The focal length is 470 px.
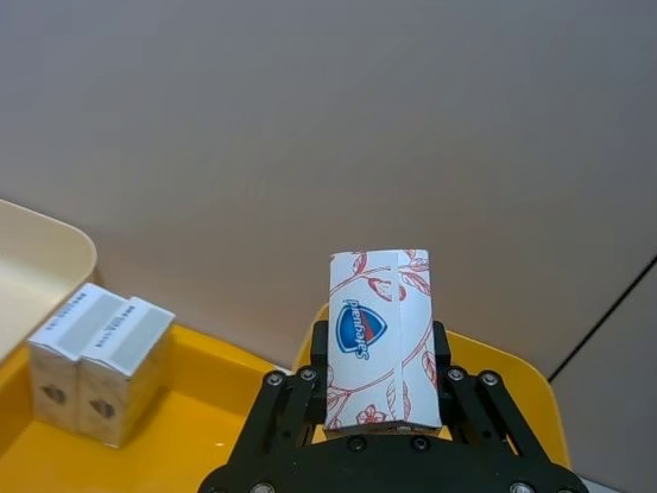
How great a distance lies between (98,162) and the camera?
37.9cm

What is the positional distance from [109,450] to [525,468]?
34.2cm

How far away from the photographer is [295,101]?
0.309 metres

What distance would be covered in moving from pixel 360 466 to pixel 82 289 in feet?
0.977

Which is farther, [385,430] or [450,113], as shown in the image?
[450,113]

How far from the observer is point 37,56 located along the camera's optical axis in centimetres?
33.9

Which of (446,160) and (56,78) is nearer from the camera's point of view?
(446,160)

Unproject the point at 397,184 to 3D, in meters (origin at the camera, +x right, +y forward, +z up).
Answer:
(0.048, 0.324, 0.043)

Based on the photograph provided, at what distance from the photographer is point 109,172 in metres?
0.383

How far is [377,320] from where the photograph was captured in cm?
14.9

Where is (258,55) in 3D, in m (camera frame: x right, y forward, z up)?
(-0.044, 0.298, 0.122)

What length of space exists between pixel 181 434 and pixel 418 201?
0.875 feet

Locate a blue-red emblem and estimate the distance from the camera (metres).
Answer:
[355,329], 0.149 metres

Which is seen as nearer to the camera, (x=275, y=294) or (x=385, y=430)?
(x=385, y=430)

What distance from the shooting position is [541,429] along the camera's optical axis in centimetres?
35.6

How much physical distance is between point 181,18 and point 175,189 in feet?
0.423

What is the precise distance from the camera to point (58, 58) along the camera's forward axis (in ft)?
1.101

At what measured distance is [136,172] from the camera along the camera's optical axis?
37.6cm
